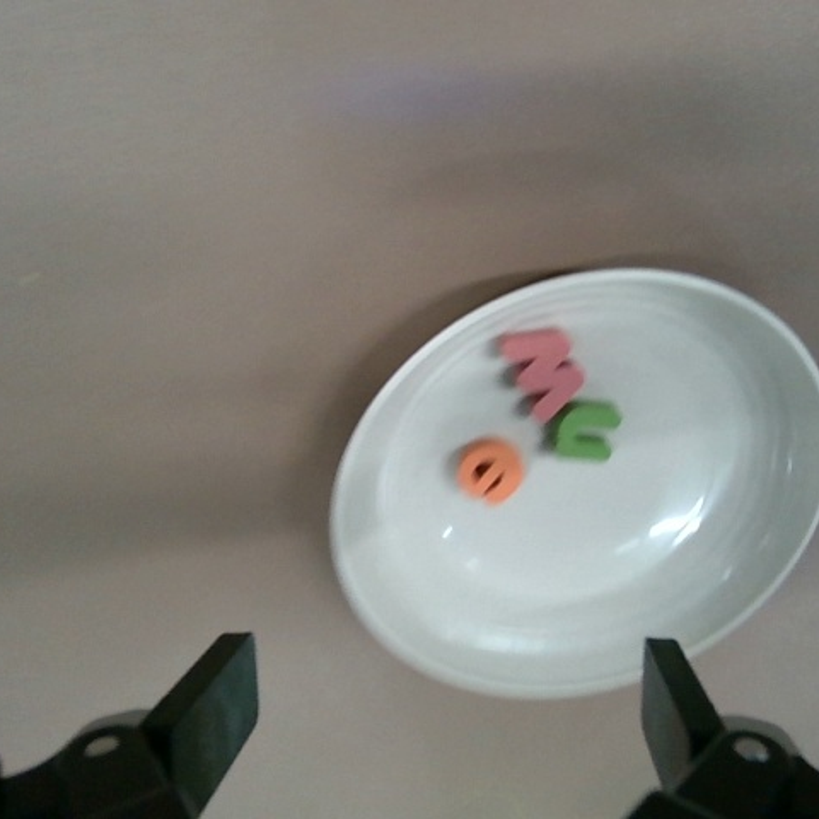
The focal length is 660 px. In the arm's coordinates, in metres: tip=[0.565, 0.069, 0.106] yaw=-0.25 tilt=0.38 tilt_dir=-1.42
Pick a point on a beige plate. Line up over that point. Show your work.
Beige plate: at (700, 563)
Spot straight below the gripper: (427, 453)
Offset right in the picture ≈ 0.121 m
Offset up in the picture ≈ -0.070 m
Picture right, in the arm's axes = (cos(yaw), sin(yaw)) = (cos(-0.25), sin(-0.25)) = (0.969, -0.247)
Picture up, in the arm's axes = (-sin(yaw), cos(yaw)) = (0.247, 0.969)
Move = offset right · picture right + offset up · picture up = 0.121 · (0.969, -0.247) + (-0.070) · (0.247, 0.969) = (0.100, -0.098) m
Goal = tip + move = (0.565, 0.069) + (0.100, -0.098) = (0.665, -0.029) m
Length of the move = √(0.100² + (-0.098)²) = 0.140 m
Lined up before the move (within 0.02 m)? 0.140 ≥ 0.02, so no
